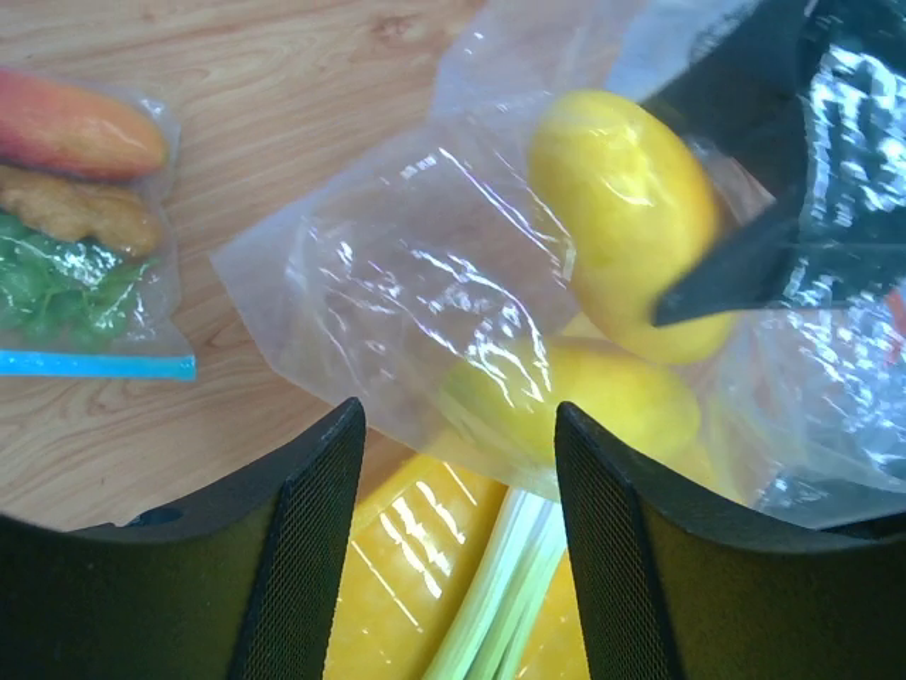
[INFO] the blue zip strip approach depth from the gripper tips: 9.7 centimeters
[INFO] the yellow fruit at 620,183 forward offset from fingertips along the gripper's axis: 4.0 centimeters
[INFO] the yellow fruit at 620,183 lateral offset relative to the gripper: right: 4.1 centimeters
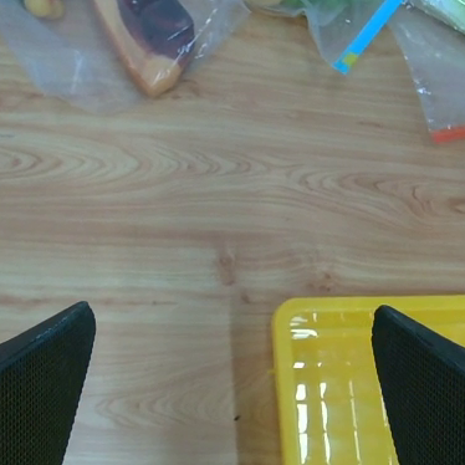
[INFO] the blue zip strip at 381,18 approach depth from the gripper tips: 38.3 centimeters
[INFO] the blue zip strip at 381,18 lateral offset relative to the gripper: right: 13.6 centimeters
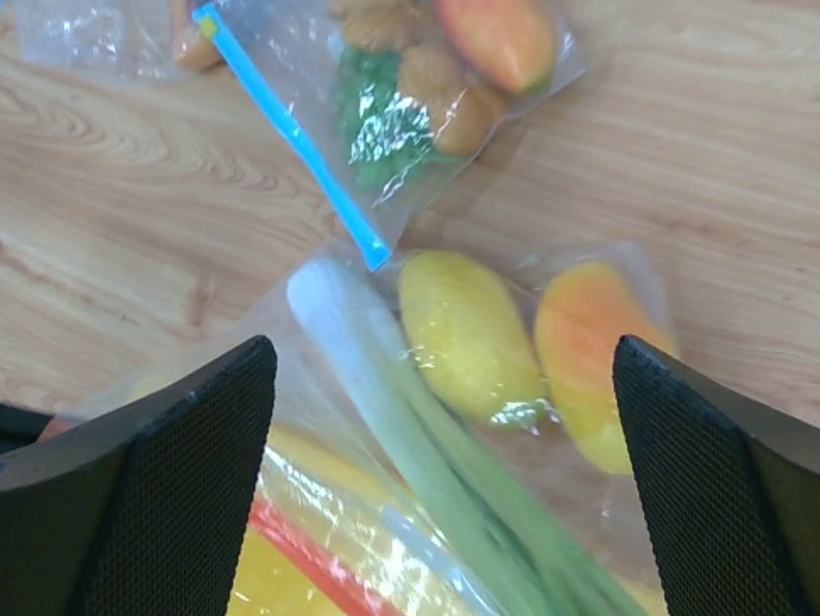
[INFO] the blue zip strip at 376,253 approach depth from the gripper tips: 18.5 centimeters
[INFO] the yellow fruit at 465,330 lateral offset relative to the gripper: right: 1.0 centimeters
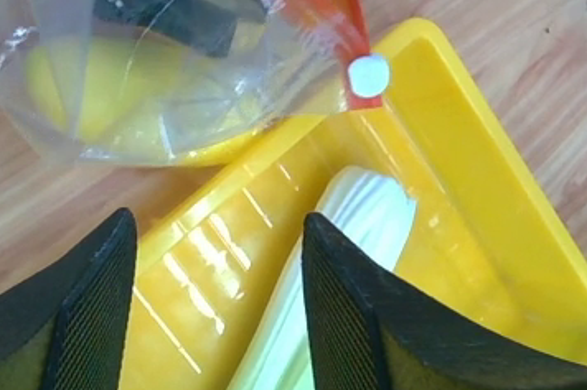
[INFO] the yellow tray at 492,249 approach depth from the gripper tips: 14.3 centimeters
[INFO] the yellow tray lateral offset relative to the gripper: right: 18.0 centimeters
